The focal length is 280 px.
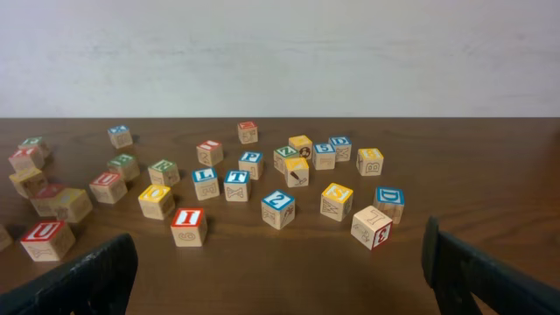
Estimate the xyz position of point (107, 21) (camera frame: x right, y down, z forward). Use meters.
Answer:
(-0.328, -0.260, 0.543)

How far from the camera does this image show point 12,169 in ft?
1.518

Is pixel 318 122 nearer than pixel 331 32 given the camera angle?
No

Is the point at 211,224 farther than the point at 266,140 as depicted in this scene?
No

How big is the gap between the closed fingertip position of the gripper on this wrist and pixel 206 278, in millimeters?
219

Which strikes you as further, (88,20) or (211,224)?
(88,20)

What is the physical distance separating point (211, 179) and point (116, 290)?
29.8 cm

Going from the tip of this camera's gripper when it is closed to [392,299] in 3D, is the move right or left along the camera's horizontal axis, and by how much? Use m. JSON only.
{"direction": "right", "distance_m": 0.107}

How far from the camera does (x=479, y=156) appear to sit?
1.557ft

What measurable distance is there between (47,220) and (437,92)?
2.298ft

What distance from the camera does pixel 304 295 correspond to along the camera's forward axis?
0.266 meters

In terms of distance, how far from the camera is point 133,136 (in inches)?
21.91

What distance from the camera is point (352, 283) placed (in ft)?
0.905

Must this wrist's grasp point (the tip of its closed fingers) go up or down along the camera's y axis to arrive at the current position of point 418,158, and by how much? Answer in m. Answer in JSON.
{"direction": "up", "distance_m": 0.030}

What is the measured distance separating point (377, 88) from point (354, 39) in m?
0.112

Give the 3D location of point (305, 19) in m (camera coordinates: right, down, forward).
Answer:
(0.053, -0.254, 0.527)

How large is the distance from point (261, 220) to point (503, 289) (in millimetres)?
302

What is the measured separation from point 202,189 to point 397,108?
45.1cm

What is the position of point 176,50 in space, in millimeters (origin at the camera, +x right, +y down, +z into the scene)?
(-201, -211, 564)

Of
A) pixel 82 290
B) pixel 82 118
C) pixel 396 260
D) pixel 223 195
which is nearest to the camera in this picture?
pixel 82 290

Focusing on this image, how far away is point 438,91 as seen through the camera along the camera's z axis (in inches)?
23.11

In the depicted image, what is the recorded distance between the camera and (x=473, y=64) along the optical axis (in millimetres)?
557

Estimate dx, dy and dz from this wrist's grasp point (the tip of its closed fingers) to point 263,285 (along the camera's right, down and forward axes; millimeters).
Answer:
(-13, 91, 180)

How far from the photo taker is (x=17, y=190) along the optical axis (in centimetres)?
41.3

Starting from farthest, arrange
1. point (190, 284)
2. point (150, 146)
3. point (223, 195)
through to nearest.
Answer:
point (150, 146)
point (223, 195)
point (190, 284)

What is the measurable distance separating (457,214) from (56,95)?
0.794 meters

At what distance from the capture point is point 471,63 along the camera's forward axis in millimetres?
556
